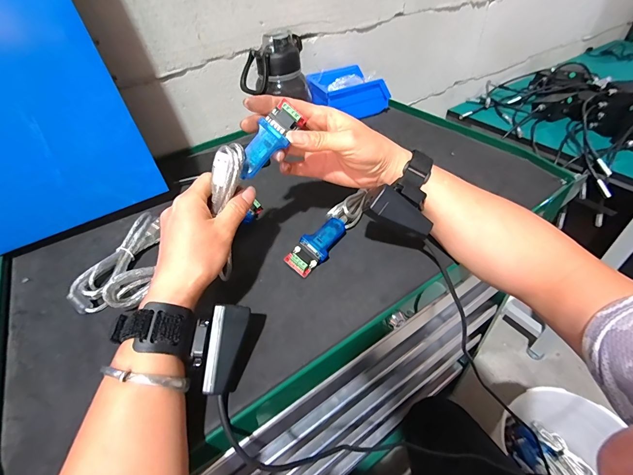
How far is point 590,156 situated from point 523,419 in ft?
2.319

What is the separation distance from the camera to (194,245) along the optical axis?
263 millimetres

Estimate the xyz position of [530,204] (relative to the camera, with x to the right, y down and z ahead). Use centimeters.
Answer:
(30.4, -4.7, 45.7)

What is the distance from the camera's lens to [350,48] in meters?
0.677

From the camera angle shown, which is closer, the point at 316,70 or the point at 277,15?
the point at 277,15

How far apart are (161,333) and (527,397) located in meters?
1.050

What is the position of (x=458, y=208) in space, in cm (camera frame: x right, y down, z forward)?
(14.6, -3.0, 33.0)

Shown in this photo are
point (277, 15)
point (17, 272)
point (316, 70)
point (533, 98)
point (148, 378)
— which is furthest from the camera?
point (533, 98)

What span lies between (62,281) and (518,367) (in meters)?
1.306

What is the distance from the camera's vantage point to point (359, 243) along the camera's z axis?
0.390 metres

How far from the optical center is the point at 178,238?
26.2 centimetres

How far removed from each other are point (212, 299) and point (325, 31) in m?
0.566

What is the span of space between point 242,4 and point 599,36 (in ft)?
5.128

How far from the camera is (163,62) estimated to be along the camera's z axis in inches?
19.79

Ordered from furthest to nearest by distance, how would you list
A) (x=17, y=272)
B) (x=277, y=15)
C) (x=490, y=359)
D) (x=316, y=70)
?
(x=490, y=359)
(x=316, y=70)
(x=277, y=15)
(x=17, y=272)

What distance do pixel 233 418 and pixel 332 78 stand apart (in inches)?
24.78

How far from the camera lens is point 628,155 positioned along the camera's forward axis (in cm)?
70.5

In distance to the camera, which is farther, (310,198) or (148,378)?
(310,198)

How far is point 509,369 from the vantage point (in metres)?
1.124

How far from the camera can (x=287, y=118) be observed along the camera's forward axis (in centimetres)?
31.1

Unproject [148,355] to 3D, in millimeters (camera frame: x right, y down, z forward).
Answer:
(-116, 81, 220)

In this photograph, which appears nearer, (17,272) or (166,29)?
(17,272)

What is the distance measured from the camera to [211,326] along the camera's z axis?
260 mm
